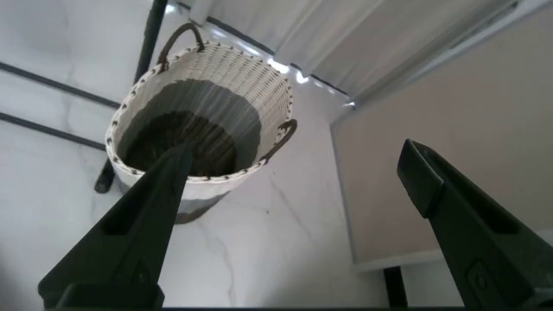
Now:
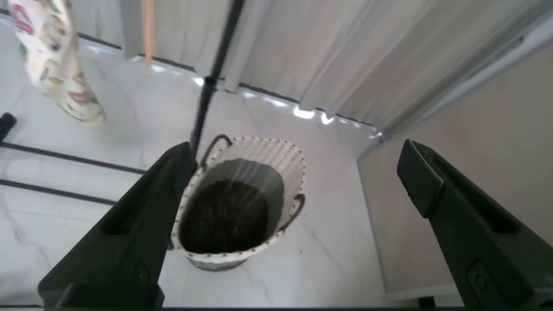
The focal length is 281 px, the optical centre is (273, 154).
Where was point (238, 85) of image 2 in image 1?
[207, 19]
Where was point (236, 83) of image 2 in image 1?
[204, 15]
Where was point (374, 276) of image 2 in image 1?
[342, 245]
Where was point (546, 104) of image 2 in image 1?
[543, 63]
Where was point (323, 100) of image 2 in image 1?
[301, 55]
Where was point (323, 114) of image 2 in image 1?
[298, 72]
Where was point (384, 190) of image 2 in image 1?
[359, 156]
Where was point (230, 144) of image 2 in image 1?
[200, 48]
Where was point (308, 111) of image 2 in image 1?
[283, 66]
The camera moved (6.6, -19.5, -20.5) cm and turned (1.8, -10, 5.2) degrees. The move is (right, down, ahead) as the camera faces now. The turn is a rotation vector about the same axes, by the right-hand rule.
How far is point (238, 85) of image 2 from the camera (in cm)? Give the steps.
Match in image 1: (207, 19)
Lens distortion: small
Corrected for the turn = (207, 19) rotated by (-1.8, 10, -5.2) degrees = (247, 37)
Disparity in y = 37 - 85 = -48 px
Pixels from centre = 37 - 154 = -117 px
Depth = (focal length * move down - pixels from centre * move ahead) / disparity = (281 * (-19.5) - (-117) * (-20.5)) / (-48) = (-5479.5 - 2398.5) / (-48) = -7878 / (-48) = 164.1 cm
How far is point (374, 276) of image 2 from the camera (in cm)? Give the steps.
Match in image 1: (342, 245)
Lens distortion: small
Corrected for the turn = (342, 245) rotated by (-1.8, 10, -5.2) degrees = (407, 252)
Disparity in x = 407 - 374 = 33 px
Pixels from centre = 407 - 273 = 134 px
Depth = (focal length * move right - pixels from centre * move ahead) / disparity = (281 * 6.6 - 134 * (-20.5)) / 33 = (1854.6 - (-2747)) / 33 = 4601.6 / 33 = 139.4 cm
